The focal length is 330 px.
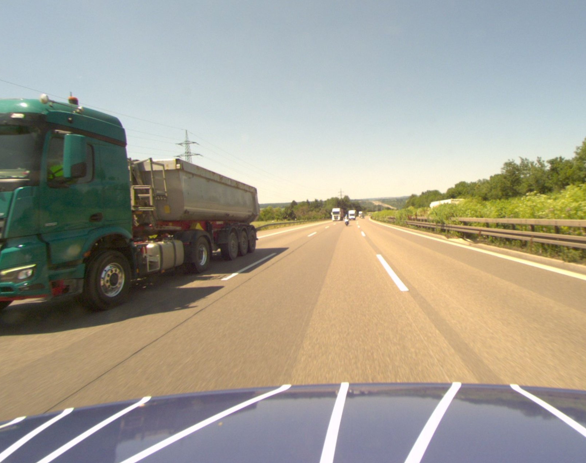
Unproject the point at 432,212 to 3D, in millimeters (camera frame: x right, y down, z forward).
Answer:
(10304, -1348, 22744)

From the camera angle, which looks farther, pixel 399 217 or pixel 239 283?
pixel 399 217

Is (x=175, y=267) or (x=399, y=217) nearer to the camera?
(x=175, y=267)

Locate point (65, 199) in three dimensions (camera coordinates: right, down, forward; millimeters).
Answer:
(-3466, -516, 5815)

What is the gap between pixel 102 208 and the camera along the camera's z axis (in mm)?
6569

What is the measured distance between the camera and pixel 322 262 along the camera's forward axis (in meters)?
11.7

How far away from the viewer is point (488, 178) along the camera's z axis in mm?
71301

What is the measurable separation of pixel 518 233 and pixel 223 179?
459 inches

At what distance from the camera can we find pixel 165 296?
25.9 ft

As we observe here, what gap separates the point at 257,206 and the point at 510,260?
11.0m

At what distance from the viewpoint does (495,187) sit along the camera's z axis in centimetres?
7247

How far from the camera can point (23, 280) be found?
5434 millimetres

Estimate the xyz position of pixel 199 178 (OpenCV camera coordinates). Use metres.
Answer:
(-2.61, -1.55, 10.16)

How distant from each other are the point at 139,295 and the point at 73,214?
2853 millimetres

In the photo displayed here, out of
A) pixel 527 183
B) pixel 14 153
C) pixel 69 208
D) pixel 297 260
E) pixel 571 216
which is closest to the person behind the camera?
pixel 69 208

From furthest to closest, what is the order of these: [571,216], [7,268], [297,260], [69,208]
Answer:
1. [297,260]
2. [571,216]
3. [69,208]
4. [7,268]

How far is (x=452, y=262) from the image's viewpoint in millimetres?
10083

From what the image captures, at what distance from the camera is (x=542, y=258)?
29.6 feet

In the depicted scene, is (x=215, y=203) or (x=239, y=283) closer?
(x=239, y=283)

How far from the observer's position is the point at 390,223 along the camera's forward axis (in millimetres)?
45160

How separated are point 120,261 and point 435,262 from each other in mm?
8608

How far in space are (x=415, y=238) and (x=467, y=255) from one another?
8729mm

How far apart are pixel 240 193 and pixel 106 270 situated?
8166 mm
